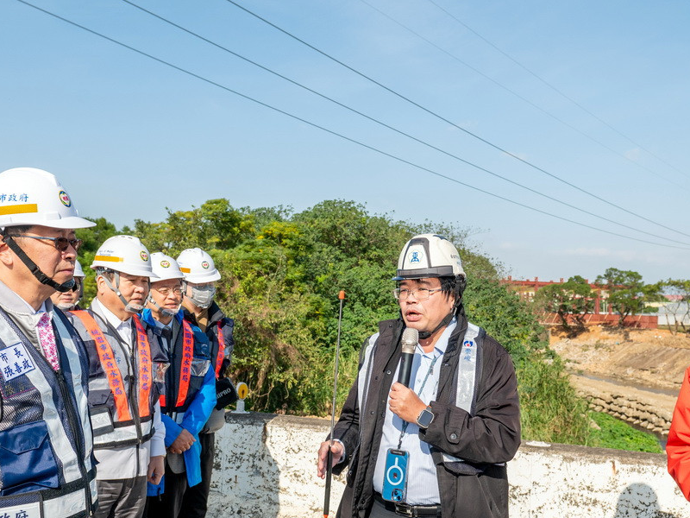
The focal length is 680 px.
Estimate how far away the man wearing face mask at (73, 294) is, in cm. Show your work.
Endpoints: (82, 267), (54, 305)
Real span ~ 31.4 cm
Span in the image = sqrt((82 - 54)**2 + (305 - 267)**2) = 47 px
Distance = focal length * real span / span in the image = 680 * 31.4 / 47 = 454.3 cm
